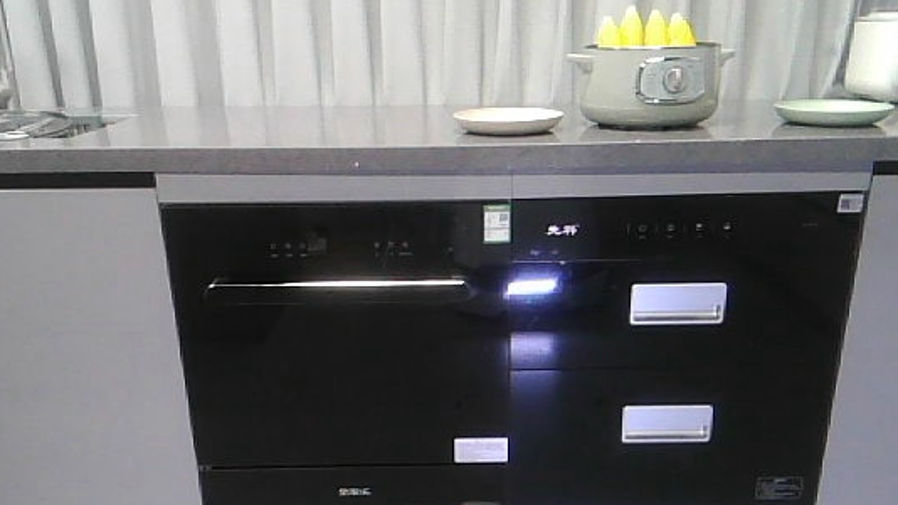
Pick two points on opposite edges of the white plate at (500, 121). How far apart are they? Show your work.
Real span ≈ 17.1 cm
Endpoints: (458, 121), (559, 121)
Span in pixels = 559 - 458 = 101 px
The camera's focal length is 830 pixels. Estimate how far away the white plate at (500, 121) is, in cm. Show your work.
Depth = focal length * real span / span in pixels = 830 * 17.1 / 101 = 140.5 cm
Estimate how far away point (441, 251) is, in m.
1.404
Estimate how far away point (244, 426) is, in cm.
152.3
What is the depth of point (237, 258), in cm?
140.4
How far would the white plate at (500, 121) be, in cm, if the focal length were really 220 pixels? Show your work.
Depth = focal length * real span / span in pixels = 220 * 17.1 / 101 = 37.2 cm
